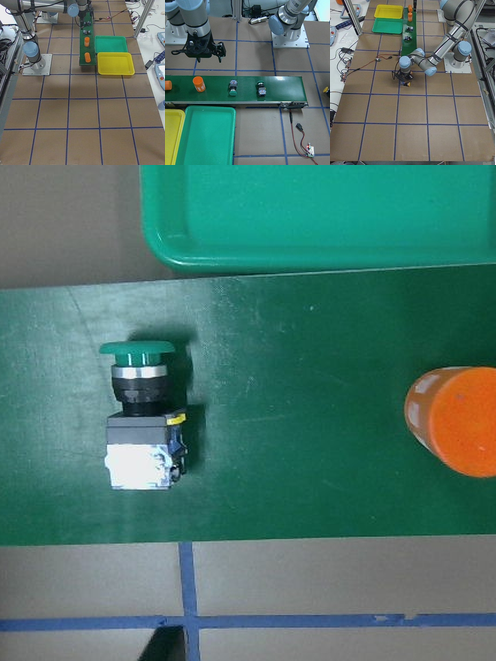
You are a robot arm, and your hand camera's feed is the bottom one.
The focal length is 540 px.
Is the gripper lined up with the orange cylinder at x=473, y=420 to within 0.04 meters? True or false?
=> false
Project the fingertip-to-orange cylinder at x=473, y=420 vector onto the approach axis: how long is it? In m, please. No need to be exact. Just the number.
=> 0.06
